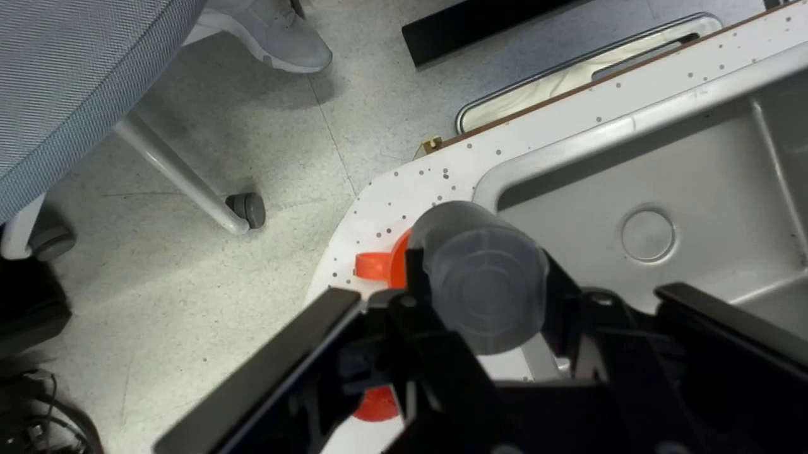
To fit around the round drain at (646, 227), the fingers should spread 3.8 centimeters.
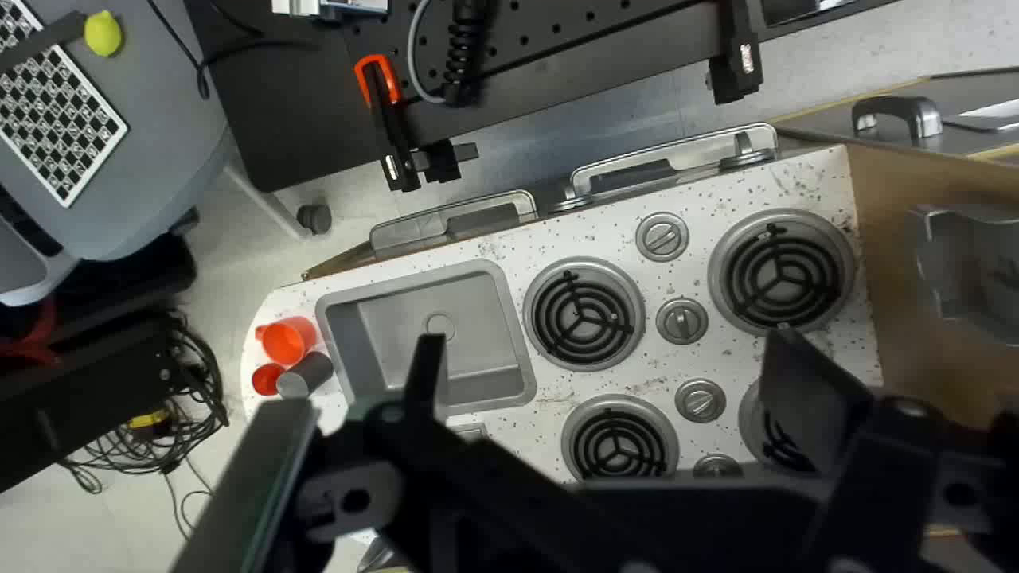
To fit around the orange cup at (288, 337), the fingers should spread 6.5 centimeters.
